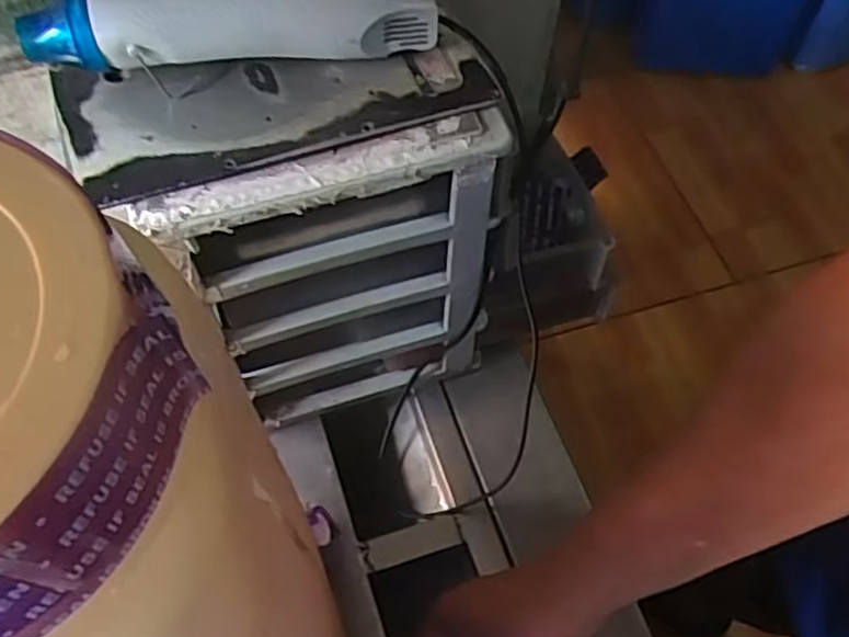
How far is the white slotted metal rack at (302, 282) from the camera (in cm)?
52.0
